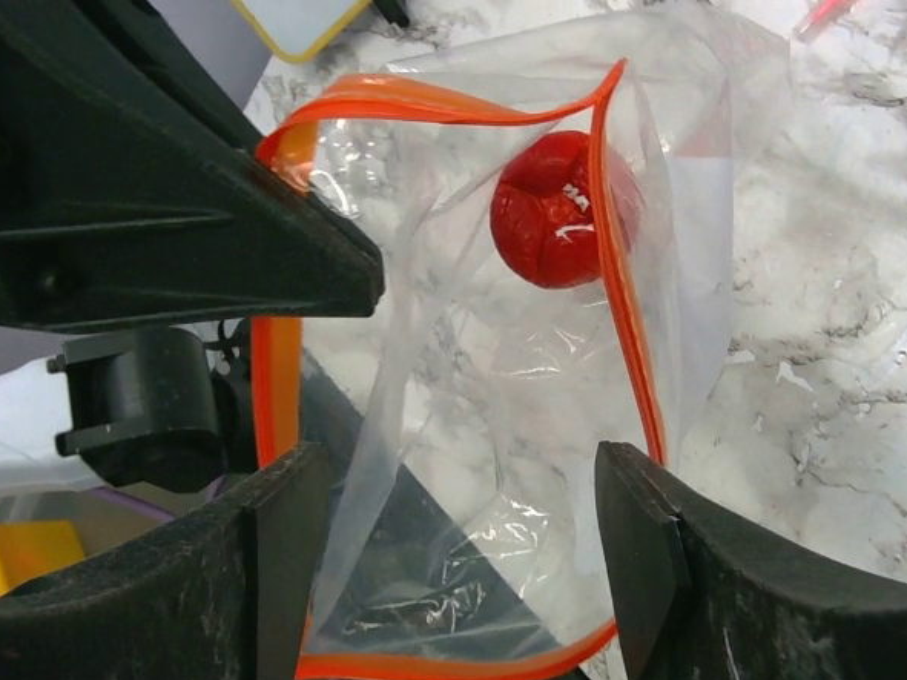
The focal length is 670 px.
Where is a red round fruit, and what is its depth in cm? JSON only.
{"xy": [539, 218], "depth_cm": 24.7}
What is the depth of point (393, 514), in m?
0.409
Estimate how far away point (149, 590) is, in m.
0.071
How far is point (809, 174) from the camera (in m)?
0.301
